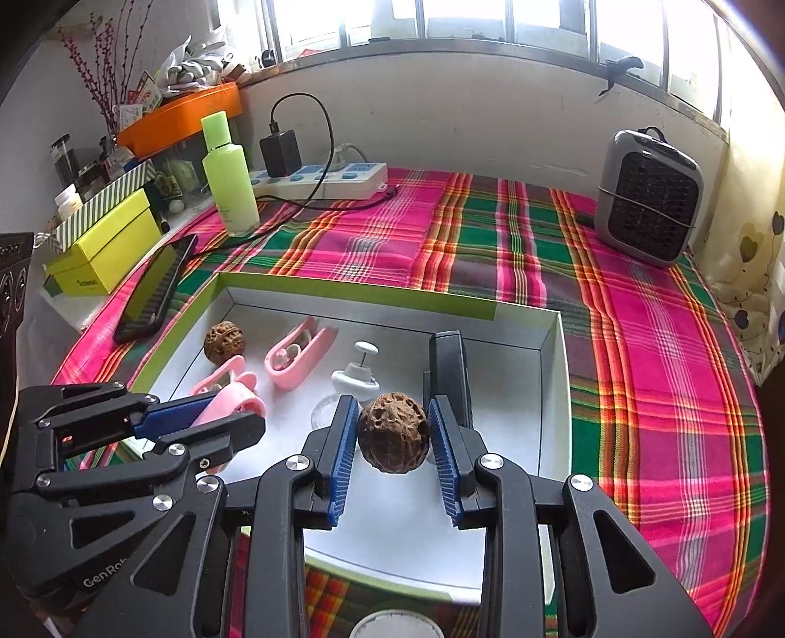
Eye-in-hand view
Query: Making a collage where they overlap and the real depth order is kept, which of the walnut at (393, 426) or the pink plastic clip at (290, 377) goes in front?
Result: the walnut
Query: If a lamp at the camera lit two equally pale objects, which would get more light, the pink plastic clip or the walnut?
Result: the walnut
